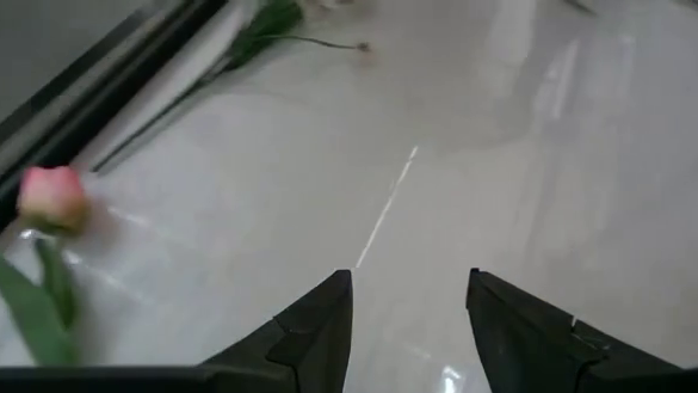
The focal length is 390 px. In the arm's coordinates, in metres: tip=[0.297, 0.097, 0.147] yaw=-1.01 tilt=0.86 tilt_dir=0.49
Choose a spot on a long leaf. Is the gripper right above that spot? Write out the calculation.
Long leaf: at (57, 276)
Where the gripper would land: (377, 367)
Error right in the picture ≈ -0.209 m
Error up in the picture ≈ 0.052 m
Picture right, in the arm's axes = (cos(yaw), sin(yaw)) = (cos(-1.01), sin(-1.01)) = (0.532, -0.847)
Picture up, in the arm's axes = (-sin(yaw), cos(yaw)) = (0.847, 0.532)
Move = error right × picture right + error up × picture up = -0.209 × (0.532, -0.847) + 0.052 × (0.847, 0.532) = (-0.067, 0.205) m
New position = tip + move = (0.297, 0.097) + (-0.067, 0.205) = (0.230, 0.302) m
Distance to move = √((-0.067)² + 0.205²) = 0.216 m
Lined up (within 0.02 m)? 0.216 ≥ 0.02, so no
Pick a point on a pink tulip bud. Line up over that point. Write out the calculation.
Pink tulip bud: at (53, 203)
Where the gripper would land: (377, 367)
Error right in the picture ≈ -0.210 m
Error up in the picture ≈ 0.091 m
Picture right, in the arm's axes = (cos(yaw), sin(yaw)) = (cos(-1.01), sin(-1.01)) = (0.532, -0.847)
Picture up, in the arm's axes = (-sin(yaw), cos(yaw)) = (0.847, 0.532)
Move = error right × picture right + error up × picture up = -0.210 × (0.532, -0.847) + 0.091 × (0.847, 0.532) = (-0.035, 0.226) m
New position = tip + move = (0.297, 0.097) + (-0.035, 0.226) = (0.262, 0.323) m
Distance to move = √((-0.035)² + 0.226²) = 0.229 m
Already lined up (within 0.02 m)? 0.229 ≥ 0.02, so no
